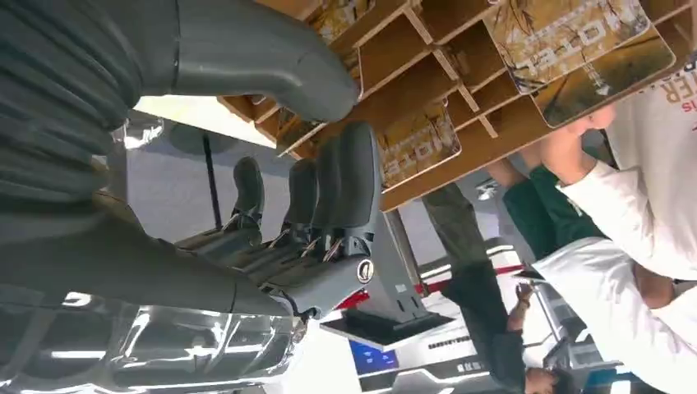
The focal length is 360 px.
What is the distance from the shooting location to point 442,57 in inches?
6.79

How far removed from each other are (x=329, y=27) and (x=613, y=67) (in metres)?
0.136

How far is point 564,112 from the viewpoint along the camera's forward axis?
0.592ft

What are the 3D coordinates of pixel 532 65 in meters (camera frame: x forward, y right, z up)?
(0.170, 0.088, 0.065)

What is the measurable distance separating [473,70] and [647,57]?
7.5 cm

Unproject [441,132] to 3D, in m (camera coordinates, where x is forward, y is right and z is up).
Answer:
(0.183, 0.048, 0.035)

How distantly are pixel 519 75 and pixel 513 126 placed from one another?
0.153ft

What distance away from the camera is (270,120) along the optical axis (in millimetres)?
203

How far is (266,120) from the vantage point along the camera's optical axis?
0.201 metres

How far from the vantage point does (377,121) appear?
208 mm

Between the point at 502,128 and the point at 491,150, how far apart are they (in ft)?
0.049

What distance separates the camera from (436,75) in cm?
19.4

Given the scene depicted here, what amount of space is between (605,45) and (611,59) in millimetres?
12

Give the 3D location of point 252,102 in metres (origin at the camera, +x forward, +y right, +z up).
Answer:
(0.202, -0.055, 0.056)

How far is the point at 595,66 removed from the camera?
0.169m

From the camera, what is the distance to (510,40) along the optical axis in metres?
0.171

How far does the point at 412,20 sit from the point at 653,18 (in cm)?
11.7

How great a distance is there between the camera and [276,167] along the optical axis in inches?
73.12
